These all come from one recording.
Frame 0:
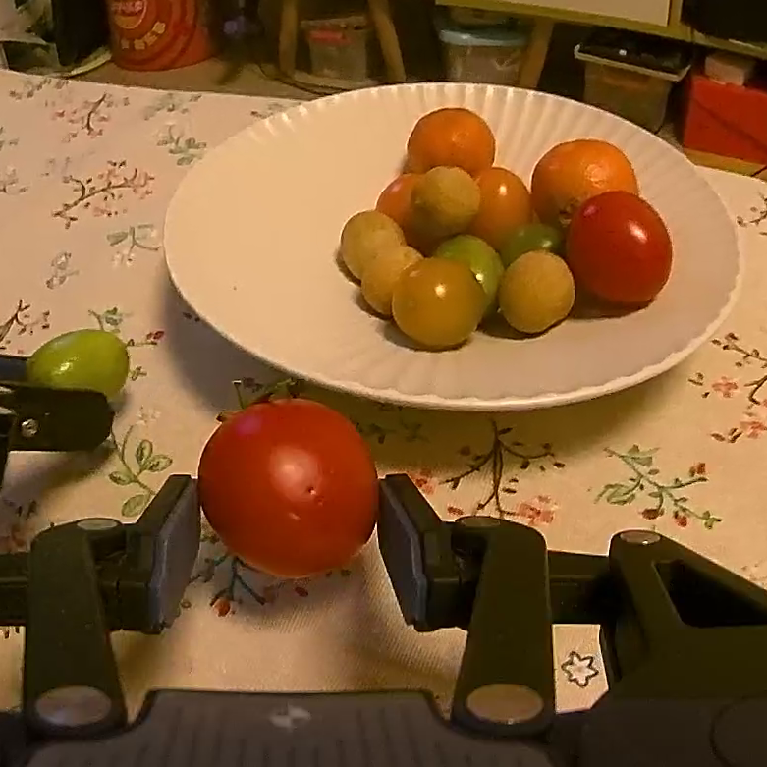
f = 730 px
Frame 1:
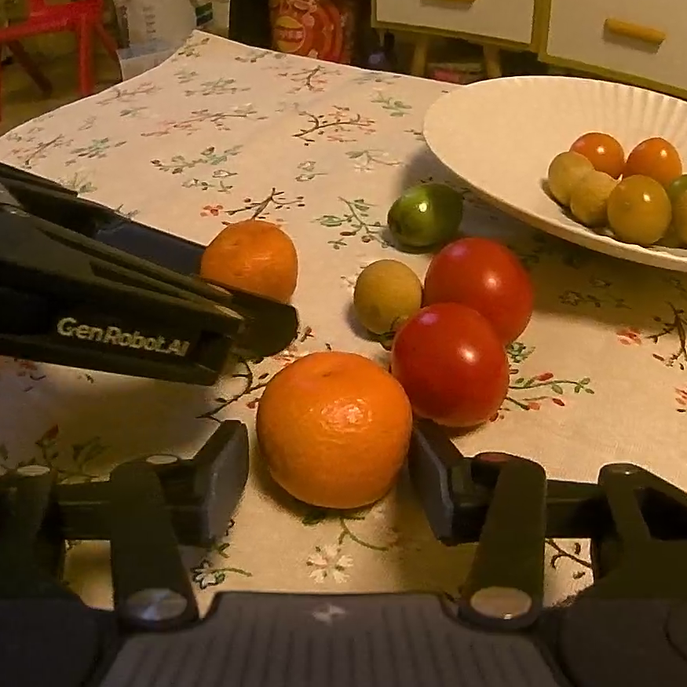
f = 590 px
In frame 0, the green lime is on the left.
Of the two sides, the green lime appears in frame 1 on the right.
